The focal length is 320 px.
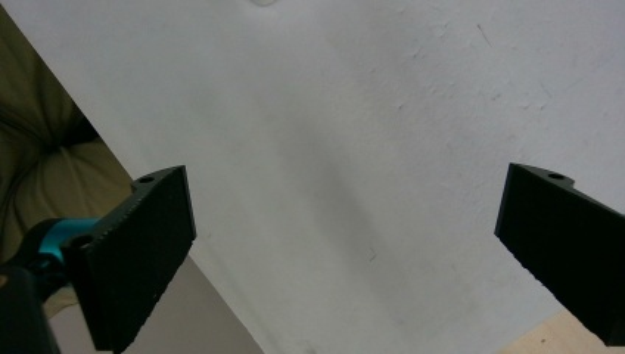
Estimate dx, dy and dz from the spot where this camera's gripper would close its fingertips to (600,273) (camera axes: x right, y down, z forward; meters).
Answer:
(0.054, 0.015, -0.043)

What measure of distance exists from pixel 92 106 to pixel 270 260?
155 millimetres

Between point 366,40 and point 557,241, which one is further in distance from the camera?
point 366,40

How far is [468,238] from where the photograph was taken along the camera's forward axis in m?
0.21

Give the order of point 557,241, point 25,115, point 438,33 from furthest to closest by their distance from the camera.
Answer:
point 25,115
point 438,33
point 557,241

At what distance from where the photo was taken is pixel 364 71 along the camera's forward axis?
0.671ft

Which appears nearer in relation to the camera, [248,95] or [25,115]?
[248,95]

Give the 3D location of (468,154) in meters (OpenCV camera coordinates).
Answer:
(0.101, -0.015, 0.208)

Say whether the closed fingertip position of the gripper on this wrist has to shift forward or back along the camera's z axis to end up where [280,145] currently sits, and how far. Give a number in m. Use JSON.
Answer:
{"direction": "forward", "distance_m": 0.096}

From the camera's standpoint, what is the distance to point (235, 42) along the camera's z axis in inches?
8.04

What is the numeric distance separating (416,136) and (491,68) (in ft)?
0.21

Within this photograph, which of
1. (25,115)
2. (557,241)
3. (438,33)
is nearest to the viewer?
(557,241)

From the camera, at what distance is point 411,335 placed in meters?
0.22

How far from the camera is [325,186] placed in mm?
210

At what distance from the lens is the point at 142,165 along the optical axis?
0.21 metres

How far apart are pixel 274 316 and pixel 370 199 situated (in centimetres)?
10.2

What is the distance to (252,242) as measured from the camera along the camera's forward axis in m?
0.21

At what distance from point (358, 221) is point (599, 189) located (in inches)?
6.24

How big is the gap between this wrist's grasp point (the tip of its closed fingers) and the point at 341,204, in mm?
99

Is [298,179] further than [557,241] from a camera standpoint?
Yes

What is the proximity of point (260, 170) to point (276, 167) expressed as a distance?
1.1 cm

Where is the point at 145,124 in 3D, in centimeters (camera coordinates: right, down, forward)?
(-10.9, -3.4, 20.9)

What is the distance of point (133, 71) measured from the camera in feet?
0.68

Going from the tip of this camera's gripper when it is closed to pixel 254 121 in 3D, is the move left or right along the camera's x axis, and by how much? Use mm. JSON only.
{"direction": "left", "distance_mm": 46}

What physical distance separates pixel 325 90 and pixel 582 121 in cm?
16.8

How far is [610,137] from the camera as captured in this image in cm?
20.6

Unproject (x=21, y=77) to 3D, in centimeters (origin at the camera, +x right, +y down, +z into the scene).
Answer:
(-26.5, -9.1, 29.1)
